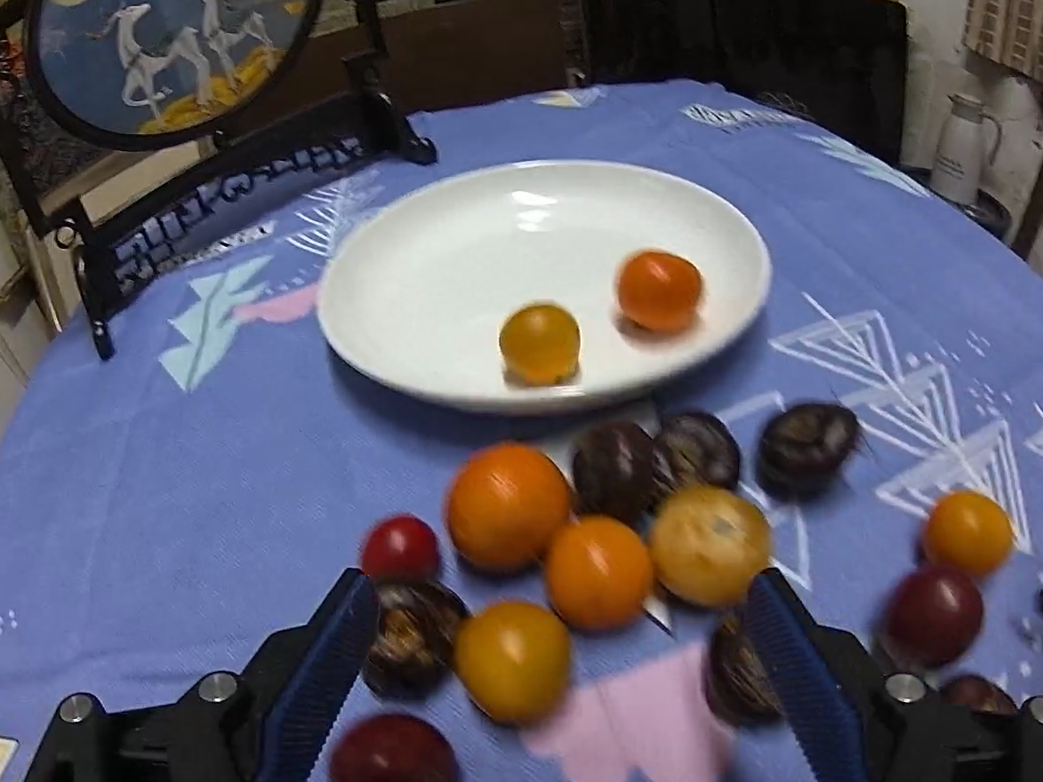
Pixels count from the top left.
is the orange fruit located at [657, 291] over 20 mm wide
yes
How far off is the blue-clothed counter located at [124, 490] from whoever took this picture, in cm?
24.2 cm
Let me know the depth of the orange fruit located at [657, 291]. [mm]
251 mm
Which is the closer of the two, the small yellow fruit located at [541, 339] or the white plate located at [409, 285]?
the small yellow fruit
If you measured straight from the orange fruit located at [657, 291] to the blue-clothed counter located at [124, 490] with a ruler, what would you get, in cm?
31.6 cm
